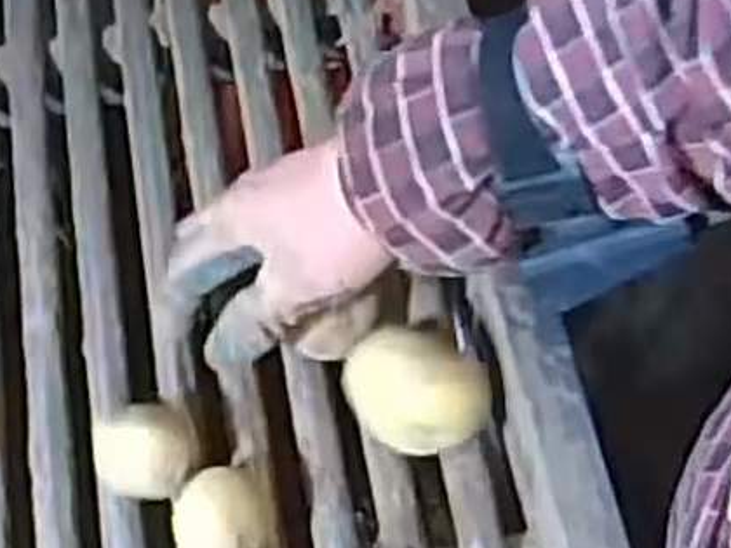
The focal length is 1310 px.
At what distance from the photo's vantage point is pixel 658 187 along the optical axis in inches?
17.84

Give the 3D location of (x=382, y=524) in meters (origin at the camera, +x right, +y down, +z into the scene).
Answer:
(0.007, 0.110, 0.569)

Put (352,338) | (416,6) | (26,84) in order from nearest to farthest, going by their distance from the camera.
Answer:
(352,338)
(416,6)
(26,84)

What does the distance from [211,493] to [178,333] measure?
8.6cm

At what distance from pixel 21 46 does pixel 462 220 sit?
1.125ft

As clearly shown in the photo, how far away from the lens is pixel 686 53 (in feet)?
1.393

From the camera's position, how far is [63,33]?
2.439ft

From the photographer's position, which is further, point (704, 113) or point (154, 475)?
point (154, 475)

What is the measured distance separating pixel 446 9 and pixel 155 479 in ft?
0.896

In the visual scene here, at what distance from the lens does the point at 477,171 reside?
1.569 feet

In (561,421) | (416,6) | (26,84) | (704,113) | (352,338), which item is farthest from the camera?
(26,84)

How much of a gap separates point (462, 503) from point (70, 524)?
175 millimetres

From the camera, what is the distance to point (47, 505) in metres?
0.579

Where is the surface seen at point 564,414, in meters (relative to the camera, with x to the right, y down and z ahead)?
(0.082, 0.058, 0.538)

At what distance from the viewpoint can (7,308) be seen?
0.656 metres

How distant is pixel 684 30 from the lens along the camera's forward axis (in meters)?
0.425

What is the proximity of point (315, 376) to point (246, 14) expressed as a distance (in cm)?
22.4

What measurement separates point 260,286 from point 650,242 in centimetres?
15.8

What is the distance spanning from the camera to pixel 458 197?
1.572 feet

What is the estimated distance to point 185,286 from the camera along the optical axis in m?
0.566

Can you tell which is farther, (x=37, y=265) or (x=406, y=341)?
(x=37, y=265)

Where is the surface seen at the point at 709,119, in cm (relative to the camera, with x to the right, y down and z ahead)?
(11.0, -4.9, 42.4)
